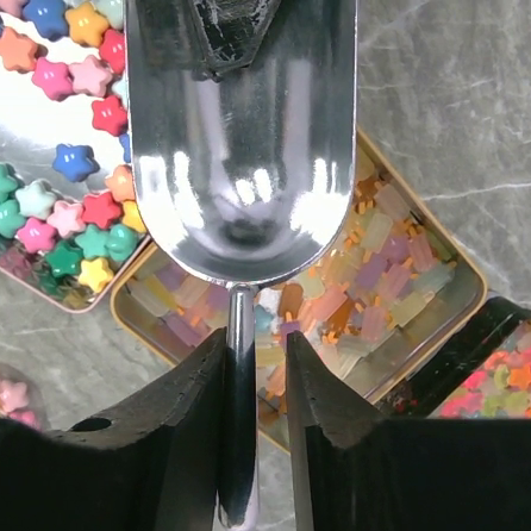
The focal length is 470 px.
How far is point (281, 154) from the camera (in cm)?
13.7
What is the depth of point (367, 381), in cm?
35.3
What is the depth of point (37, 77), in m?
0.267
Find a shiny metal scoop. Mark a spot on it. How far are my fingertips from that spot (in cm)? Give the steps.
Where the fingertips would meet: at (258, 341), depth ≈ 14.9 cm
Shiny metal scoop: at (245, 155), depth ≈ 13.6 cm
Forward = object depth − fingertip depth = 13.6 − 14.9 = -1.3 cm
Right of the fingertips ≈ -0.3 cm
Down from the fingertips ≈ -5.6 cm
Straight-line distance = √(forward² + right² + down²) = √((-1.3)² + (-0.3)² + (-5.6)²) = 5.8 cm
